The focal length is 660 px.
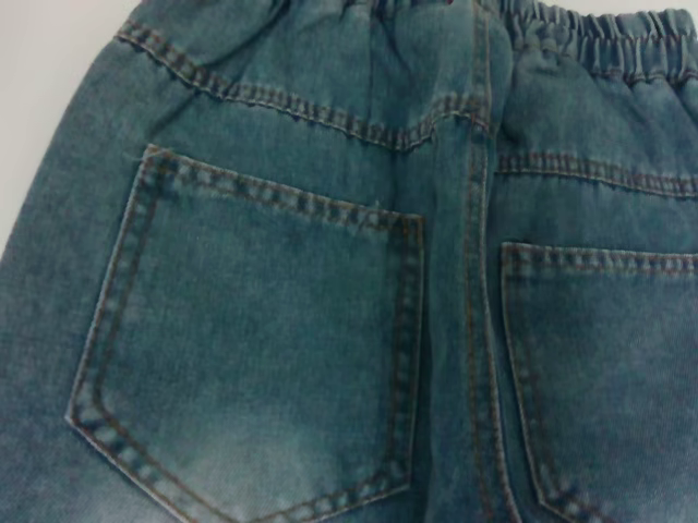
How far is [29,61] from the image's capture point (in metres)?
0.258

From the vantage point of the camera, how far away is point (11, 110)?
248 mm

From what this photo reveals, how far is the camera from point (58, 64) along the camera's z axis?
10.27 inches

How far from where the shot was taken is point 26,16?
26.5 centimetres

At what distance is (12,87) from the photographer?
252mm

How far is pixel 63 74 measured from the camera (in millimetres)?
260

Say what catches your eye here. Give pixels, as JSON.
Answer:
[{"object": "pockets", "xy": [263, 350]}]

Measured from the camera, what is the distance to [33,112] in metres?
0.250
